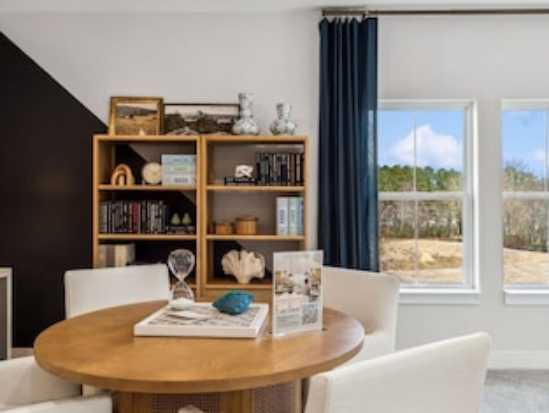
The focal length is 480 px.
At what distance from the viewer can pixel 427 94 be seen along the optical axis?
11.8 ft

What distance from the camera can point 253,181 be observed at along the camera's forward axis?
11.0 ft

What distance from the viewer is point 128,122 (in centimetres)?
357

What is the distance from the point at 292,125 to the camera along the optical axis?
340 centimetres

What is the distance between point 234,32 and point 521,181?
8.04ft

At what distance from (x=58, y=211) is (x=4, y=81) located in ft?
3.38

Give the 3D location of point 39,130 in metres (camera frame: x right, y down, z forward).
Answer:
(-1.73, -0.54, 3.65)

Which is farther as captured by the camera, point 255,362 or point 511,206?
point 511,206

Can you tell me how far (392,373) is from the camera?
33.6 inches

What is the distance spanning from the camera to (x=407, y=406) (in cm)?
89

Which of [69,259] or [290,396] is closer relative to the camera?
[290,396]

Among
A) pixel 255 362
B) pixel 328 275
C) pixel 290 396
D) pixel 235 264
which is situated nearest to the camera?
pixel 255 362

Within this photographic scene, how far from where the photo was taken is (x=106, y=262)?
10.9ft

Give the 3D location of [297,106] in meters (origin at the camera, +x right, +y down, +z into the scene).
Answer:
(0.18, -0.73, 3.60)

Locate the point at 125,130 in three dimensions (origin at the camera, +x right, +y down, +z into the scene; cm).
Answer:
(-107, -53, 355)

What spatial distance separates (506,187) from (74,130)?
329cm

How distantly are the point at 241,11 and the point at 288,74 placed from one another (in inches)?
22.7

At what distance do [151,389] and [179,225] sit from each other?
2329mm

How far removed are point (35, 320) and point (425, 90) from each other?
11.1 feet

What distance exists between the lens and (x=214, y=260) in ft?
11.6

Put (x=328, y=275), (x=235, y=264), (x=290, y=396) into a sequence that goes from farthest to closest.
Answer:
(x=235, y=264) → (x=328, y=275) → (x=290, y=396)

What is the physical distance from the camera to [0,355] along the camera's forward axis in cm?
293

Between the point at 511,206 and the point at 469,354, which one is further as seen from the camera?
the point at 511,206
